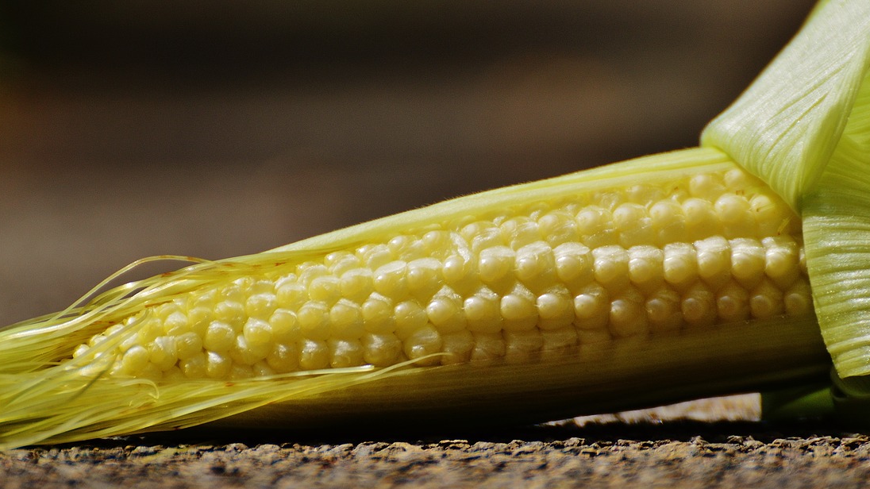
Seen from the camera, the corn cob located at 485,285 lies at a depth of 19.2 cm.
